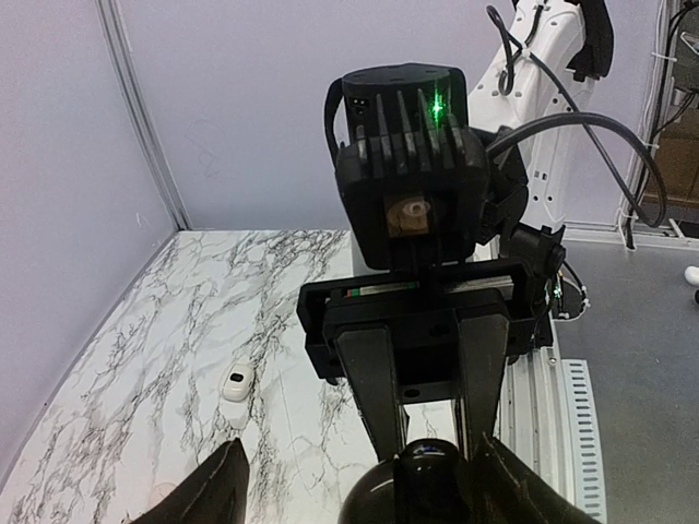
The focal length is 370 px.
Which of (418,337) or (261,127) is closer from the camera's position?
(418,337)

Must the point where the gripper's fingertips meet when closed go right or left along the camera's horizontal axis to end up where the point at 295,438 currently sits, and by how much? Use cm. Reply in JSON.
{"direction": "left", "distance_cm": 7.4}

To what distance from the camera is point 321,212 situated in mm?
782

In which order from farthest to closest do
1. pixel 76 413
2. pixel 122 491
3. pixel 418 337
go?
pixel 76 413 → pixel 122 491 → pixel 418 337

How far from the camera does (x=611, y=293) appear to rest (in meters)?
0.506

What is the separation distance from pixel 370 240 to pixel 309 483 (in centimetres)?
36.5

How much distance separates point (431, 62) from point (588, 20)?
0.324 metres

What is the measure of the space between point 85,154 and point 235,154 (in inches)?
12.65

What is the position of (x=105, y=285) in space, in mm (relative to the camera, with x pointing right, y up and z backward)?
(-523, -33, -648)

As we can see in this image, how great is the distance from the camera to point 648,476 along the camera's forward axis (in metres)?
0.289

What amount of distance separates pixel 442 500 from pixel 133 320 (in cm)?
68.0

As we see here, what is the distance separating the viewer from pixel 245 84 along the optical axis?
621mm

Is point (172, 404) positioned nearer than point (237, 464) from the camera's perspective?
No

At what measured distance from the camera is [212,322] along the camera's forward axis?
1.895ft

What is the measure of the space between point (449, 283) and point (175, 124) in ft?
2.556

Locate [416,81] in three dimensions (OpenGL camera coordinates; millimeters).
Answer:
(28, 88, -156)

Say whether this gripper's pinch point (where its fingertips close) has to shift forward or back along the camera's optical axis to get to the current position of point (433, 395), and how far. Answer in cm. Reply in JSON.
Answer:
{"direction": "forward", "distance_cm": 6.9}

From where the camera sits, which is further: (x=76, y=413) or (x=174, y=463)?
(x=76, y=413)

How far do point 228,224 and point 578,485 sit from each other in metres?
0.856

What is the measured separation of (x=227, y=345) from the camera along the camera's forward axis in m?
0.536

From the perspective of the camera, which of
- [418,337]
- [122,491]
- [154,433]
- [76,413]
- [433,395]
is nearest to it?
[418,337]

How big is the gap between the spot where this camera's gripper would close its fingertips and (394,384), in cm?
3.4

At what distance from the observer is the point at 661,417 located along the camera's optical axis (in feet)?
1.100

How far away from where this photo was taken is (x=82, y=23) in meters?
0.481

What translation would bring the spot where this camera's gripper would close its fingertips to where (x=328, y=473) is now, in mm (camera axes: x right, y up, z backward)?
(-33, -175, -278)

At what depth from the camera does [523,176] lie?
0.249m

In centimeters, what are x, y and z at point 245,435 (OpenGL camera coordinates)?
(-13.9, -20.7, -41.8)
